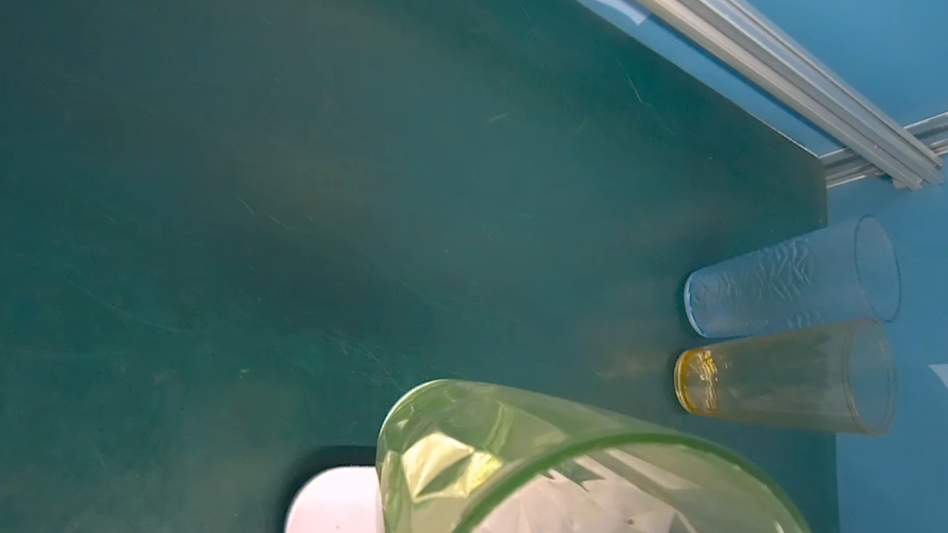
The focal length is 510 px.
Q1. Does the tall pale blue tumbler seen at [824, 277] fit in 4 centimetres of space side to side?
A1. Nope.

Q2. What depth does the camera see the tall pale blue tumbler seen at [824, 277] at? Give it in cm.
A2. 40.3 centimetres.

